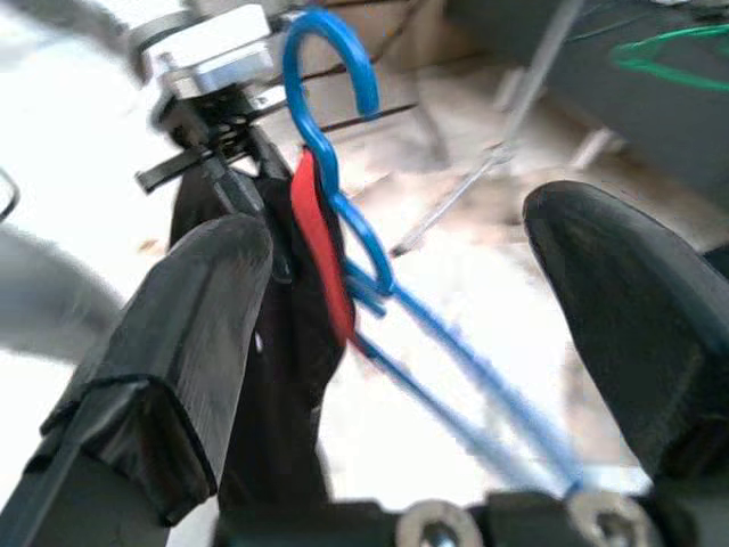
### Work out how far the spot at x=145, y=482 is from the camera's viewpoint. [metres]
Approx. 0.066 metres.

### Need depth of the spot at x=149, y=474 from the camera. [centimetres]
Approx. 6.6 centimetres.

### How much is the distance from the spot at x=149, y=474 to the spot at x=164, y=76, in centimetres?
Approx. 22.0 centimetres.

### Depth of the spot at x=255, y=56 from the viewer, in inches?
Approx. 8.4 inches.

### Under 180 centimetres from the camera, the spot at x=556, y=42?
Yes.

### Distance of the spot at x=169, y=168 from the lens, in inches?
Approx. 11.2 inches.

